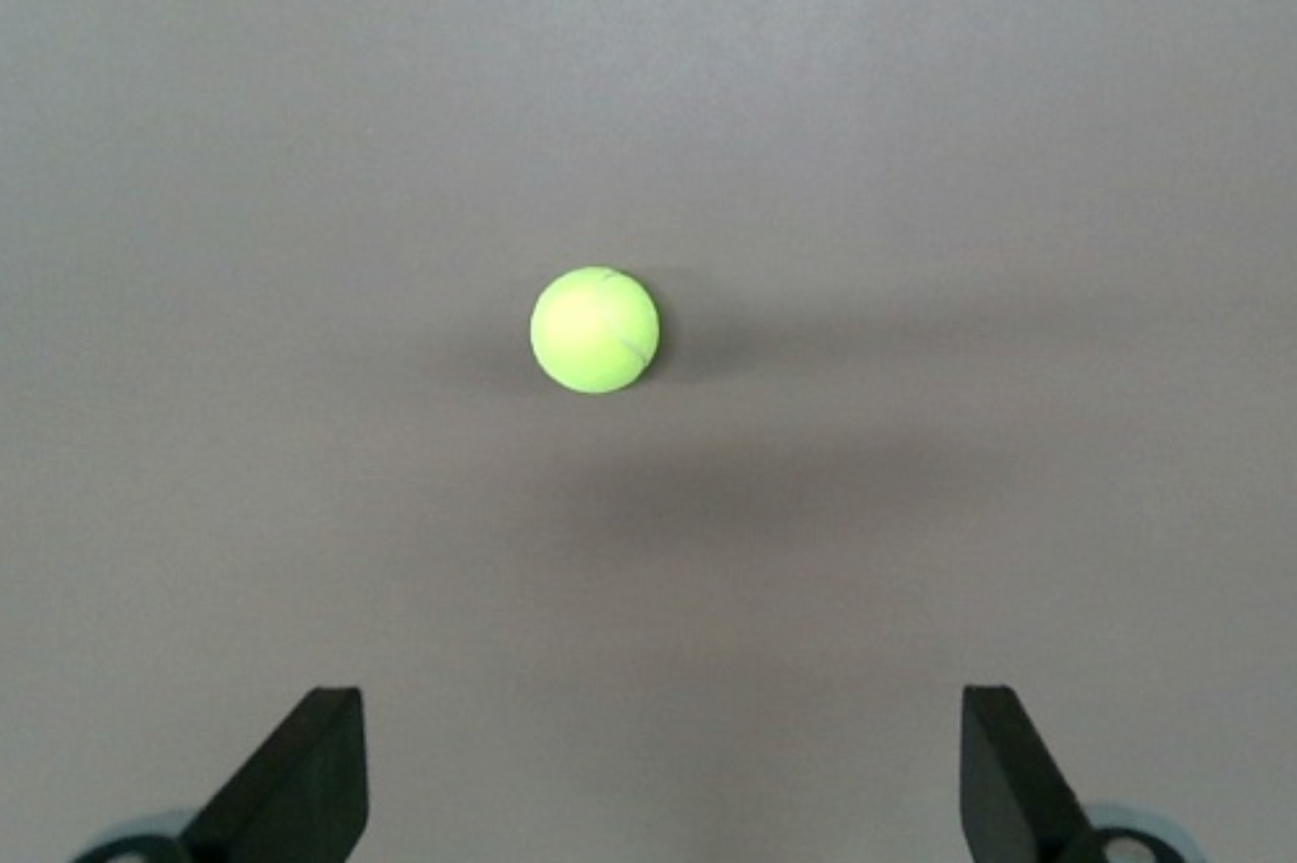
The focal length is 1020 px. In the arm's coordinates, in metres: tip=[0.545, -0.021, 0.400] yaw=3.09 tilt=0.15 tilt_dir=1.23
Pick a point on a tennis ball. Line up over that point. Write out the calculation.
Tennis ball: at (594, 333)
Spot straight below the gripper: (741, 273)
Gap right in the image ~ -0.071 m
Gap up in the image ~ -0.021 m
Image right, in the arm's axes = (cos(yaw), sin(yaw)) = (cos(3.09), sin(3.09)) = (-0.999, 0.052)
Image up, in the arm's axes = (-sin(yaw), cos(yaw)) = (-0.052, -0.999)
Move = gap right * image right + gap up * image up = -0.071 * (-0.999, 0.052) + (-0.021) * (-0.052, -0.999) = (0.072, 0.017) m
New position = tip + move = (0.545, -0.021) + (0.072, 0.017) = (0.617, -0.004) m
Length of the move = sqrt(0.072**2 + 0.017**2) = 0.074 m
Lined up to begin with (within 0.02 m)? 0.074 >= 0.02, so no
